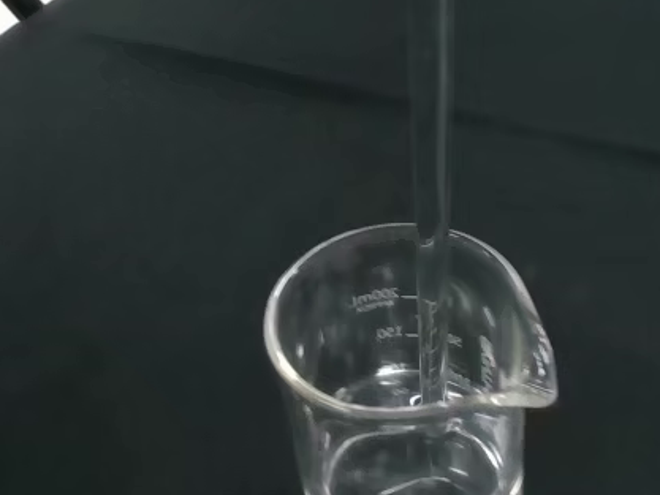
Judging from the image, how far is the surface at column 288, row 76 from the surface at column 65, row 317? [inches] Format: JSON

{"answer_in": 7}

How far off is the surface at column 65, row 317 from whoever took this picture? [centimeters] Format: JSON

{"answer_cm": 39}

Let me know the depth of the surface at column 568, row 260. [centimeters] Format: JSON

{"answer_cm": 38}

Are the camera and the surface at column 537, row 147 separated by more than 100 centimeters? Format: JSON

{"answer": false}

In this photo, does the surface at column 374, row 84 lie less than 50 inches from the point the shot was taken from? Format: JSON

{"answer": true}

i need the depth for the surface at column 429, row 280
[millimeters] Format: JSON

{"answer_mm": 276}

